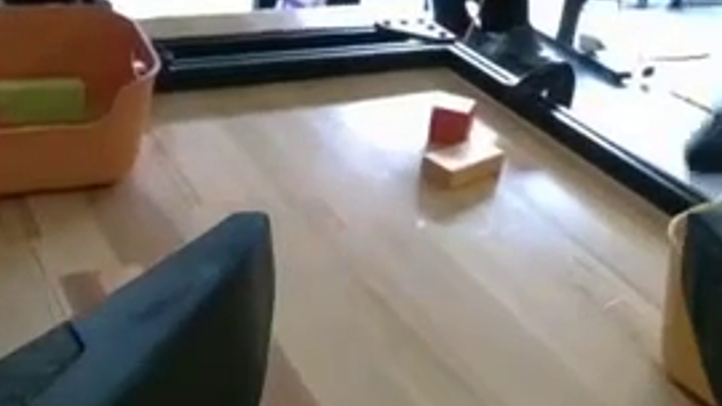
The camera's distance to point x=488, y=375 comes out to 458 mm.
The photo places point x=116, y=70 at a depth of 637 mm.
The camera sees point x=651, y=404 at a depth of 454 mm.
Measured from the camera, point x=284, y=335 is 467 mm away.
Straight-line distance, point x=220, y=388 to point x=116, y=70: 584 mm.
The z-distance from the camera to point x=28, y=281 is 479 mm.
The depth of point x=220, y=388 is 89 mm.
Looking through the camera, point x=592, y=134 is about 700 mm away.
